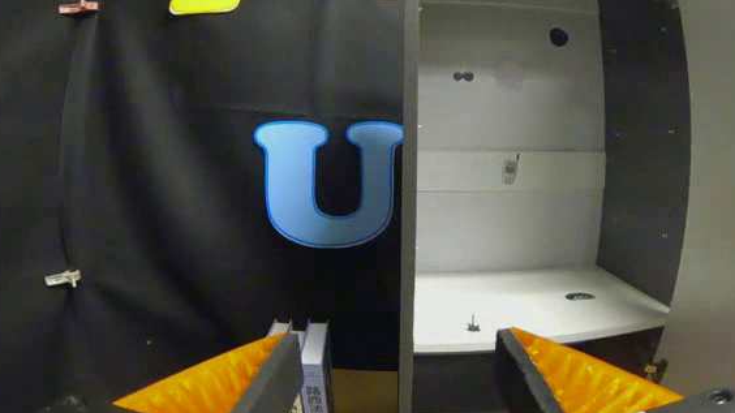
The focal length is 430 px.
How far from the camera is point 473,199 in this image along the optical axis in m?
0.70

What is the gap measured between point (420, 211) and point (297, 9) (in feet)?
1.88

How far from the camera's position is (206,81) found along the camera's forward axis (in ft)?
2.76

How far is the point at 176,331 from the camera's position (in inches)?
36.97

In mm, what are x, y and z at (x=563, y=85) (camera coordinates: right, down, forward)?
(352, -237, 656)

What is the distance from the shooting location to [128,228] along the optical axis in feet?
2.92

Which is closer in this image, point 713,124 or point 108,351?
point 713,124

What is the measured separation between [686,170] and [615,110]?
240mm

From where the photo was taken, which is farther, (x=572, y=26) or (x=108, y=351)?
(x=108, y=351)

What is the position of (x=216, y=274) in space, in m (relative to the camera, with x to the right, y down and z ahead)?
(-0.345, 0.186, 0.911)

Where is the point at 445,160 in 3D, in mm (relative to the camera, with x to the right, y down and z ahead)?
(129, -85, 683)

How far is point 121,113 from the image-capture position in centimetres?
83.2

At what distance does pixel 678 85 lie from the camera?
413mm

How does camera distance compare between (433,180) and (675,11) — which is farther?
(433,180)

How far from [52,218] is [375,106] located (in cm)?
81.6

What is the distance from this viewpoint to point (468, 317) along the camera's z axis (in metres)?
0.53

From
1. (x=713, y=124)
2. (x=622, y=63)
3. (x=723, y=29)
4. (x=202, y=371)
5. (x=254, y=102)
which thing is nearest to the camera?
(x=202, y=371)

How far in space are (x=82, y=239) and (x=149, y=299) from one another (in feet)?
0.76

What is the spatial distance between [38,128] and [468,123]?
916mm

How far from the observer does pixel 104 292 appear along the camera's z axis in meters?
0.89

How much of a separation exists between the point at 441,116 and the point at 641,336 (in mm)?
527

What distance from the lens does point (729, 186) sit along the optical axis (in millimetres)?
330

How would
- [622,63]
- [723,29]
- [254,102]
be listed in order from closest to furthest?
[723,29]
[622,63]
[254,102]
